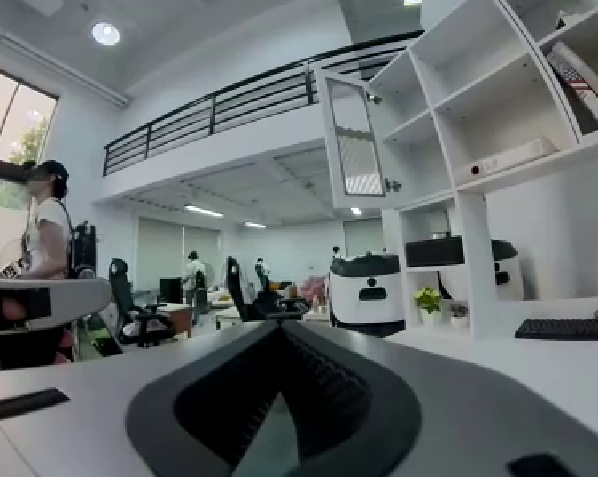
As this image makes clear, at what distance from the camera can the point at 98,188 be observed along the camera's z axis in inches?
157.92

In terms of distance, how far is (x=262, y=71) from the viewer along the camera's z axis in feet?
10.186

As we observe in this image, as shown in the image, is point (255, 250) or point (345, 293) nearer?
point (345, 293)

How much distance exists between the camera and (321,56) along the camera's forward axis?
106.75 inches

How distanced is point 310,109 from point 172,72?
346.8 cm

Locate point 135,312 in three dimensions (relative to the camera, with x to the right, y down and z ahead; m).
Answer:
(-1.556, 0.763, 2.057)

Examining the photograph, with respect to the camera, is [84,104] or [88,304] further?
[84,104]

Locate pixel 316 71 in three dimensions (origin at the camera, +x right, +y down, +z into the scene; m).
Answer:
(0.087, -0.741, 0.924)

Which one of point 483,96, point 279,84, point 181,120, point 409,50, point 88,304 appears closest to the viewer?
point 88,304

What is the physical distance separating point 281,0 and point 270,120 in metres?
2.397

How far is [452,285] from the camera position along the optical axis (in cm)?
141.6

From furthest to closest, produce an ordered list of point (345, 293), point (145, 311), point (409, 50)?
point (145, 311)
point (345, 293)
point (409, 50)

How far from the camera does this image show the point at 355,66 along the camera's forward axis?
8.495 ft

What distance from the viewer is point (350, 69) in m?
2.603

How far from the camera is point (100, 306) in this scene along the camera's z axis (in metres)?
0.169

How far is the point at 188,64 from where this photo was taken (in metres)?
3.651

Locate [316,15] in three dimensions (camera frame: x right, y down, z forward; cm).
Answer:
(33.1, -349.9, 288.1)

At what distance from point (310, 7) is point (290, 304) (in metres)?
4.364

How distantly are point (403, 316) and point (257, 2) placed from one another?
4.902m

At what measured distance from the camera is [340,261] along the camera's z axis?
1.629 meters

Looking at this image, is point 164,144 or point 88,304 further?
point 164,144

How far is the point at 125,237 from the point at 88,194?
1266mm

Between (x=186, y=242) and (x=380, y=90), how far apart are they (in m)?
6.436
